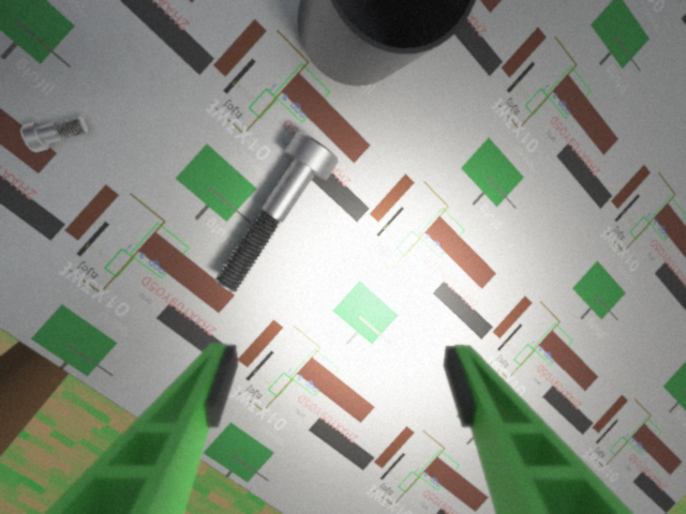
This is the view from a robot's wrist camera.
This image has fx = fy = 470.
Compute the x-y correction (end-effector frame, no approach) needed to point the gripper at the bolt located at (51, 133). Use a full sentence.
The lateral and vertical move bringing the gripper in line with the bolt located at (51, 133) is 0.197 m to the left and 0.009 m up.
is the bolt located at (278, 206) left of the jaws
Yep.
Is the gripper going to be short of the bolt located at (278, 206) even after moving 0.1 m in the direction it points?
Yep.
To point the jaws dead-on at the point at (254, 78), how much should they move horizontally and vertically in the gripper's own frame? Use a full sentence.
The planar move that aligns the end effector with the point at (254, 78) is 0.065 m to the left and 0.041 m up.
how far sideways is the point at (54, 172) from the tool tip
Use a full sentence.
Centering the tool tip on the point at (54, 172) calls for a sideways translation of 0.206 m to the left.
